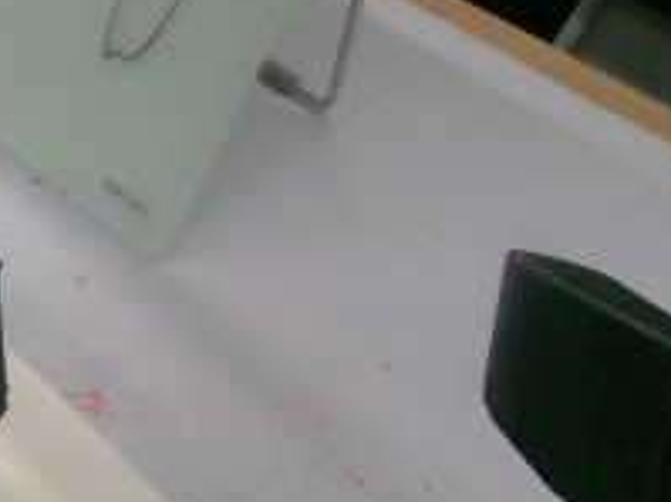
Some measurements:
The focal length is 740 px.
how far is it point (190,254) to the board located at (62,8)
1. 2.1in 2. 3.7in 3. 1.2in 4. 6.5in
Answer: 2. 3.7in
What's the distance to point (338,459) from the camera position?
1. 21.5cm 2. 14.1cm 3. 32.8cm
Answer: 1. 21.5cm
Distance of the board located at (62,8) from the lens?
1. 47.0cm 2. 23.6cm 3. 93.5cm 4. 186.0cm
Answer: 2. 23.6cm
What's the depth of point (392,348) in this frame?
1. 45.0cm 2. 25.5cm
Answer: 2. 25.5cm
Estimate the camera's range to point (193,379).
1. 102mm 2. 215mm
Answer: 2. 215mm
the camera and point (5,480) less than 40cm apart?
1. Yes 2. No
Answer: 1. Yes
